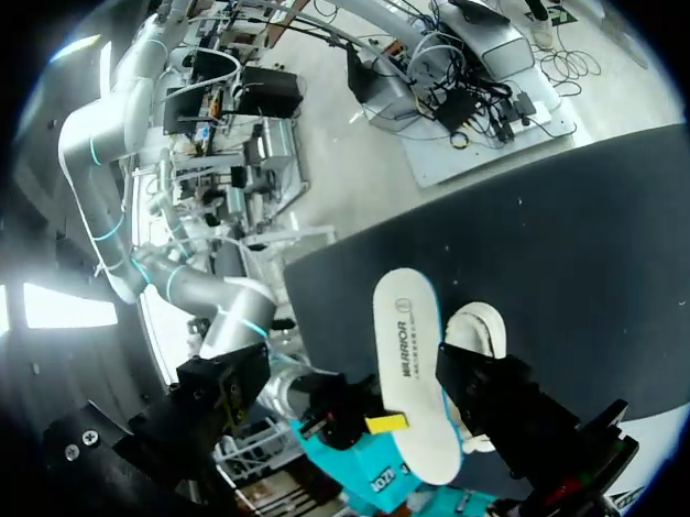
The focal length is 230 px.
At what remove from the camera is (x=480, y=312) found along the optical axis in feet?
0.837

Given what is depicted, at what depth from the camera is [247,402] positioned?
75 millimetres

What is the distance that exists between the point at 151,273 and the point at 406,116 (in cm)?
109.4

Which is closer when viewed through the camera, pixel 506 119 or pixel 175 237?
pixel 506 119

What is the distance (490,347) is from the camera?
23.4cm

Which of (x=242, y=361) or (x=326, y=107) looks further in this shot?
(x=326, y=107)

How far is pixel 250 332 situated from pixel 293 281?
367mm

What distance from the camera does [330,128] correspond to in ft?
5.094

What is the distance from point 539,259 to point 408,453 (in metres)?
0.272

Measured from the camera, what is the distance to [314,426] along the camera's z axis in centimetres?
21.2

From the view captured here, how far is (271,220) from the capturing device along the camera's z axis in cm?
252.4

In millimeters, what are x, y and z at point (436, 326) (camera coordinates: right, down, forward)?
(68, 50, 158)

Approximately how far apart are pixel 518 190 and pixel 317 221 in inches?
67.21

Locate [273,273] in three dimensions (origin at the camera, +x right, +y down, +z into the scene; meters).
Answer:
(-0.842, 0.171, 2.652)

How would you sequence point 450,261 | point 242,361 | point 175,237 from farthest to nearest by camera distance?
point 175,237, point 450,261, point 242,361

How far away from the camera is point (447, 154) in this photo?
2.894 feet

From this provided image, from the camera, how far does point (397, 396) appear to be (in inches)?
7.37

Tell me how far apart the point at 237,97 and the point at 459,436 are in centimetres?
233.1

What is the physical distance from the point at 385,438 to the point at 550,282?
0.407 m

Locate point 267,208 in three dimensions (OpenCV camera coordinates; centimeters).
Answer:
(-82.3, -53.9, 236.1)

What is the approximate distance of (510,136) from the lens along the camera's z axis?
2.051 ft

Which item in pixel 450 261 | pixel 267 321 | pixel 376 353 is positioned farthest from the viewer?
pixel 376 353

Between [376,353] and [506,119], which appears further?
[506,119]
